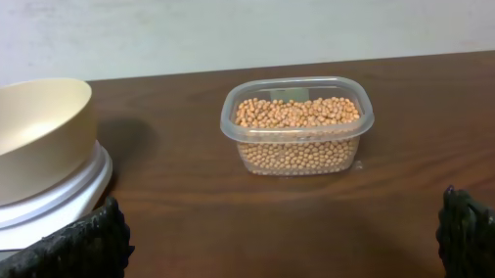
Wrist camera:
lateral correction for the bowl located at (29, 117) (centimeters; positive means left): 29.5
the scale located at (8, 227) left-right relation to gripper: left
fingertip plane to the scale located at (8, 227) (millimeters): 146
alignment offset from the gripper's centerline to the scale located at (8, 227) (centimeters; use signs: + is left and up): [24.6, -14.2]
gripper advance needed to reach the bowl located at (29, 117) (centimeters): 26.5
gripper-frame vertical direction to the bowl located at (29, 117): down
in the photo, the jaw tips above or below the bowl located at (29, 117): below
